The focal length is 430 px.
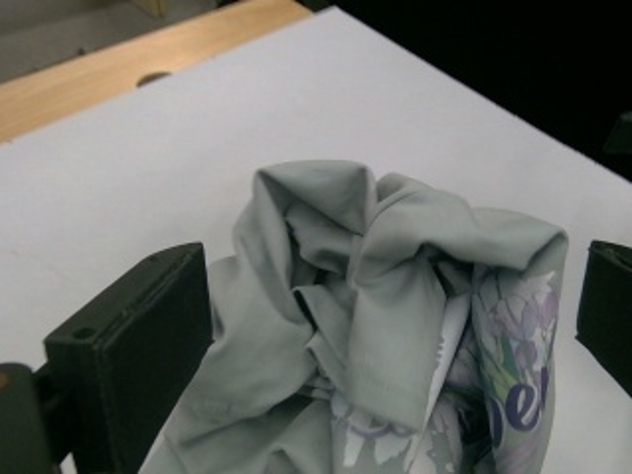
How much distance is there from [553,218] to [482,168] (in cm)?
8.0

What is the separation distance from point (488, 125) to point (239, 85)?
26.3 centimetres

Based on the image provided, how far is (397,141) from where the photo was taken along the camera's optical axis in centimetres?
41.3

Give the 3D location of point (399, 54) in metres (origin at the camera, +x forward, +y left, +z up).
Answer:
(0.507, -0.101, 0.219)

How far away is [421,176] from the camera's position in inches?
15.32

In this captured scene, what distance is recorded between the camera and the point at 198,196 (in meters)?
0.343

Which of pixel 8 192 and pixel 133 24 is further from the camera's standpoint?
pixel 133 24

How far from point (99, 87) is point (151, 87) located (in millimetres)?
52

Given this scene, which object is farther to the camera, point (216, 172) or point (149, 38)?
point (149, 38)

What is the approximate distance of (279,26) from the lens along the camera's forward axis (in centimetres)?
53.2

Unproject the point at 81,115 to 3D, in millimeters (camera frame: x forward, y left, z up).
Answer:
(375, 196, 102)

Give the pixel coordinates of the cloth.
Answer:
(376, 305)

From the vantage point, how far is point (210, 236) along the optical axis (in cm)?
32.3

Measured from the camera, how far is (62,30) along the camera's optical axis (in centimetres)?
136.4

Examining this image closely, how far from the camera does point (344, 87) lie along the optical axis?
452mm

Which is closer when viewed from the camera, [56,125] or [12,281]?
[12,281]

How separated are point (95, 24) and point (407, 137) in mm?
1385

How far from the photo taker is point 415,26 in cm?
73.7
